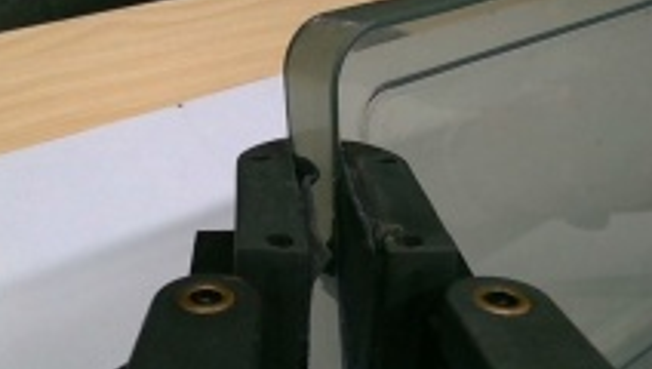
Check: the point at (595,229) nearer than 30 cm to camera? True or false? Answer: True
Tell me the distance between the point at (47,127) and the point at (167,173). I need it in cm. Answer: Roughly 7 cm
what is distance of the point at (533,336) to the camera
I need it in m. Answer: Roughly 0.07 m
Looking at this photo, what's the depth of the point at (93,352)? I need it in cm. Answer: Roughly 21 cm
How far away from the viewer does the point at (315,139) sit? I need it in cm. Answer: Roughly 11 cm
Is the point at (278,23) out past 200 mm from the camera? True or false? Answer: True
